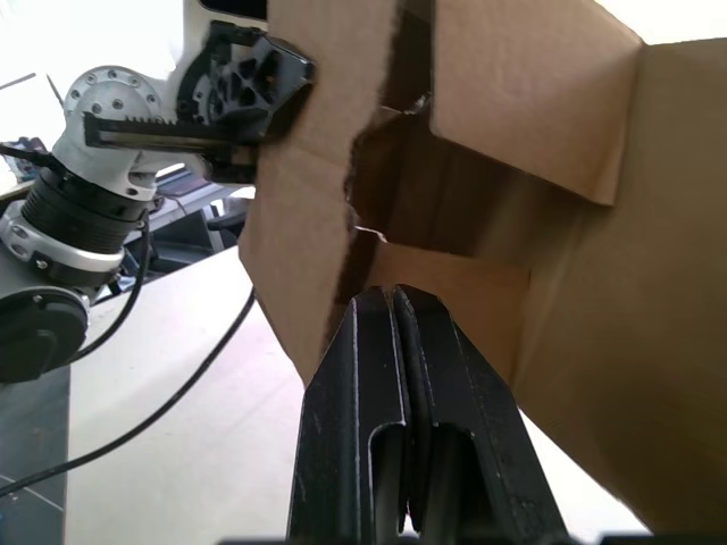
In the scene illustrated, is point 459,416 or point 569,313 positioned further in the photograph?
point 569,313

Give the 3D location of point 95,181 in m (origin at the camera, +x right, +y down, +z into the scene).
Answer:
(-0.145, -0.050, 0.233)

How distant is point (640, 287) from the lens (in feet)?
0.284

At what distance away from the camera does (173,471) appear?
33.8 centimetres

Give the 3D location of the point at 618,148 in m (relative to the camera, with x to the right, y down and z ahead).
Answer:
(0.051, -0.026, 0.089)

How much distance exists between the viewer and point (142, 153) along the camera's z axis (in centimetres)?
24.1

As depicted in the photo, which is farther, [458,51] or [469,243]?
[469,243]

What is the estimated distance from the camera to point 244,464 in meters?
0.327

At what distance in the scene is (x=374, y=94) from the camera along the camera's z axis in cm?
8.6

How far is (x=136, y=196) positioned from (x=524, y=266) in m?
0.222

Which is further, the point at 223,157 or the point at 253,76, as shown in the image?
the point at 223,157

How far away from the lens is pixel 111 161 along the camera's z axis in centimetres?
23.2

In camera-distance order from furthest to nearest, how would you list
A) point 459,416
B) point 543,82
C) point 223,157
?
point 223,157
point 543,82
point 459,416

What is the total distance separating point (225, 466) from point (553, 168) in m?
0.328

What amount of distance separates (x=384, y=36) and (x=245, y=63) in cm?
6.6

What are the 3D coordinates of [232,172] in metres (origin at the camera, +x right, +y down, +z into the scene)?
(-0.053, -0.040, 0.173)

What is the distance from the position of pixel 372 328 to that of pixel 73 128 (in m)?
0.232

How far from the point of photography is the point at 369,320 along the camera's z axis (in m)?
0.075

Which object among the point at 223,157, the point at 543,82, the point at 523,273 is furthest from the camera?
the point at 223,157

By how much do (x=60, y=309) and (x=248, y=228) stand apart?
0.155 m

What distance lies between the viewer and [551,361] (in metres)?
0.106

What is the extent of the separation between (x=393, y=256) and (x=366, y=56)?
43 millimetres

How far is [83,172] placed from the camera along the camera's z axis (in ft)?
0.751
